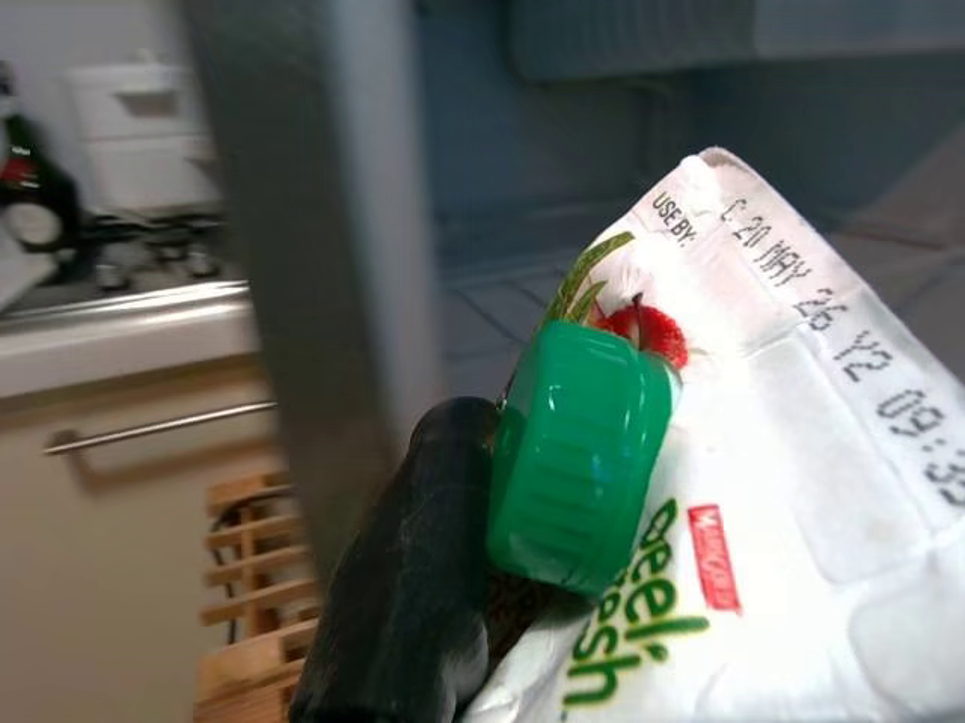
Q: The green screw cap width?
A: Maybe 1.7 cm.
Q: How long is the green screw cap, measured along its longest visible side?
A: About 2.7 cm.
Q: What is the distance between the camera and the green screw cap?
A: I'd estimate 6.1 cm.
